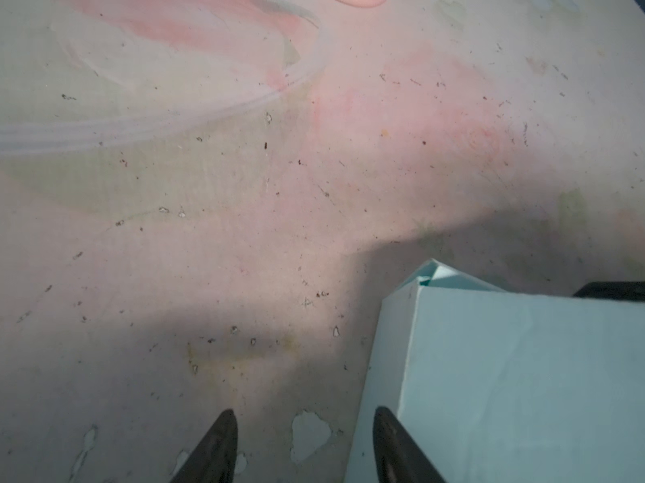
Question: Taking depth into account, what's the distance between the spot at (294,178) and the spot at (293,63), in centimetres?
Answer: About 10 centimetres, straight-line.

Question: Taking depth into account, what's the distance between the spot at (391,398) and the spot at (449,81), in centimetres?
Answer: About 26 centimetres, straight-line.

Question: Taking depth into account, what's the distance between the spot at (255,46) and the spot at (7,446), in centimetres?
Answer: About 25 centimetres, straight-line.

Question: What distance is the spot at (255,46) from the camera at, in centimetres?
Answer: The spot at (255,46) sits about 21 centimetres away.

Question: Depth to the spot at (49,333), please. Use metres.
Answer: About 0.11 metres from the camera.

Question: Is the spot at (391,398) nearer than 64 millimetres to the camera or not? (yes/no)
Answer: No.

